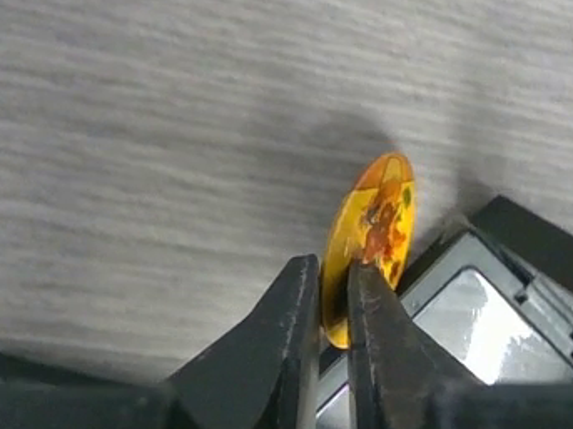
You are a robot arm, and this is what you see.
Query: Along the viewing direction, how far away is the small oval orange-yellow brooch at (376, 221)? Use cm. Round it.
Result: 15 centimeters
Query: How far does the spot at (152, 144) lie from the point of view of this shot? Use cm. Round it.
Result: 16 centimeters
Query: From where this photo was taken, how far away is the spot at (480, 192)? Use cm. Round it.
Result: 17 centimeters
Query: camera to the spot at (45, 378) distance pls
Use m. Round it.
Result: 0.17 meters
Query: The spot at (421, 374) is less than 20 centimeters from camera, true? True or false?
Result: true
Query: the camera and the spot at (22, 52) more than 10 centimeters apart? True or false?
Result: true
